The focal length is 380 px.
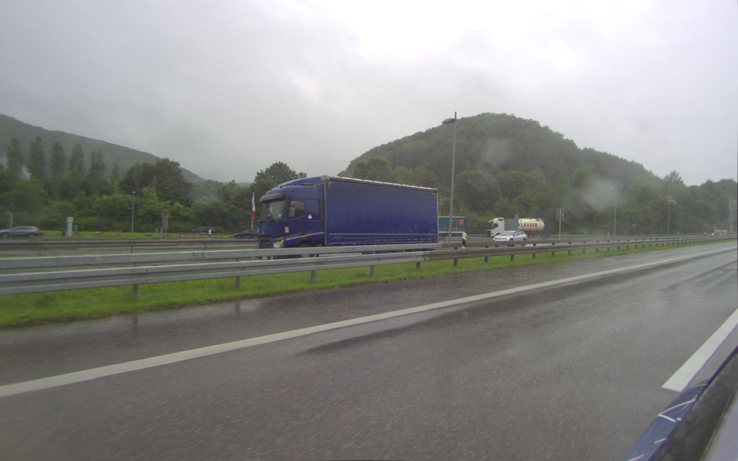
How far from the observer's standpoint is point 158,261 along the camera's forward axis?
23.8ft

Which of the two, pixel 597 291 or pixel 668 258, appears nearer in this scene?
pixel 597 291

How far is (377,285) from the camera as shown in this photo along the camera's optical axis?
401 inches

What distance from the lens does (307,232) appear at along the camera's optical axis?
16912mm

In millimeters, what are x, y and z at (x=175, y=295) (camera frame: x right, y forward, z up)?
(-3680, 7435, -1305)

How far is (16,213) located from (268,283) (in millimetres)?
96918

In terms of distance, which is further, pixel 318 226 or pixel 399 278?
pixel 318 226

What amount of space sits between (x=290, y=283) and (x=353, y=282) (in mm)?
1609

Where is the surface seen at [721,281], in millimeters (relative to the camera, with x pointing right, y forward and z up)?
(9921, 10600, -1479)

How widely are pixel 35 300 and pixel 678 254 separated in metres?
28.7

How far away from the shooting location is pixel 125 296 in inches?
281

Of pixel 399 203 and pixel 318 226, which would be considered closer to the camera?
pixel 318 226

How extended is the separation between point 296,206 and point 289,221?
74 centimetres

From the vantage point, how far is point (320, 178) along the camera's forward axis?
1754 cm

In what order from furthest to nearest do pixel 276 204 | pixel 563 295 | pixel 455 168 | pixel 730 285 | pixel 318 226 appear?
pixel 455 168 > pixel 276 204 > pixel 318 226 > pixel 730 285 > pixel 563 295

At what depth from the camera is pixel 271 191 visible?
1724cm

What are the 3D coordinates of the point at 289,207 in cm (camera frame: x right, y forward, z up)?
(-320, 1645, 77)

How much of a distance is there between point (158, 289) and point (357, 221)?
10694mm

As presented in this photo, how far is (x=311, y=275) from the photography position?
9785 mm

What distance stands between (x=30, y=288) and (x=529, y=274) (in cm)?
1196

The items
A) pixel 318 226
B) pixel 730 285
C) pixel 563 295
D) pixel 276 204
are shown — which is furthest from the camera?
pixel 276 204

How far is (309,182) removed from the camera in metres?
18.7

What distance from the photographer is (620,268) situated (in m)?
14.1
